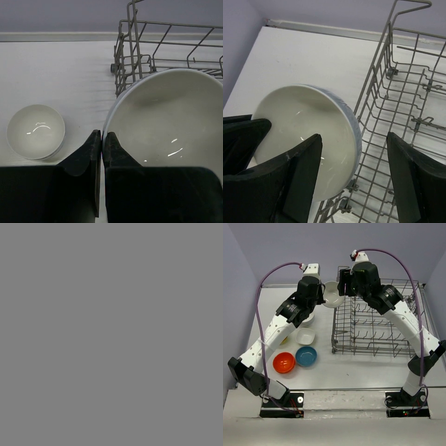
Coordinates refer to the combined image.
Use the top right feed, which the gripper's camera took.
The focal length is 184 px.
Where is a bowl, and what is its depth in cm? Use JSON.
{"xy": [299, 125], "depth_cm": 21.9}
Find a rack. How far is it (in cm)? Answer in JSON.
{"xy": [434, 93], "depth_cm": 49.2}
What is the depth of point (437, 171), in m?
0.073
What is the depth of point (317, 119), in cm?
22.1
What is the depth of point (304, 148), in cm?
10.6
